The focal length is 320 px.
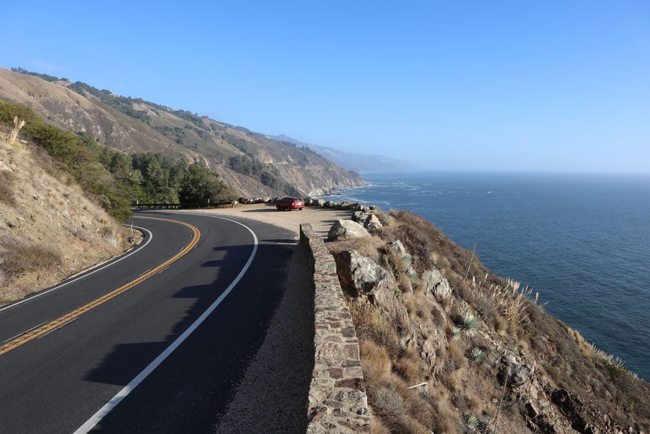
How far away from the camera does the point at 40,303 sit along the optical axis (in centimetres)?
920

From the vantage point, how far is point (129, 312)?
27.1ft

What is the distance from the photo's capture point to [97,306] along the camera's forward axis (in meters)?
8.69

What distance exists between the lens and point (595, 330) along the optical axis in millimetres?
26495

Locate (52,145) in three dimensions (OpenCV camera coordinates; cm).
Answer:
(-1717, -450, 2035)

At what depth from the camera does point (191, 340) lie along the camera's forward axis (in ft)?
22.1

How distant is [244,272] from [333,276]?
13.3ft

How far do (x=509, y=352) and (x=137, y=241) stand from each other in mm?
20428

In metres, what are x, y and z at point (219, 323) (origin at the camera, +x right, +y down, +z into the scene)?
(-2.46, 2.47, 7.51)

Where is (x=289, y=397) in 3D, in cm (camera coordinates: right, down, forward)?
(-55, 284, 507)

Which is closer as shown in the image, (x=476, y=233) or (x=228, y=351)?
(x=228, y=351)

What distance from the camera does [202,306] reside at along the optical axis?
8.52 meters

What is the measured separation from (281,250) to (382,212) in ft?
23.5

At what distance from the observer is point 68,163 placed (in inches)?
811

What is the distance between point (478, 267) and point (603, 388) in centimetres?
773

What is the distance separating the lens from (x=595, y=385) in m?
14.7

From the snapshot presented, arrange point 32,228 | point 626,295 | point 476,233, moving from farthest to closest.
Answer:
point 476,233 > point 626,295 > point 32,228

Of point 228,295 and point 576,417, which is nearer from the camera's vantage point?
point 228,295

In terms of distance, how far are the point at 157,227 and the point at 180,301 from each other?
17.8m

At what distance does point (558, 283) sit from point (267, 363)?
4012 cm

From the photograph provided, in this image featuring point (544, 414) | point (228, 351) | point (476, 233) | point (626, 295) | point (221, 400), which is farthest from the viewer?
point (476, 233)

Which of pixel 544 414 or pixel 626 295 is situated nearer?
pixel 544 414

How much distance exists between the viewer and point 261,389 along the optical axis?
5.28 metres
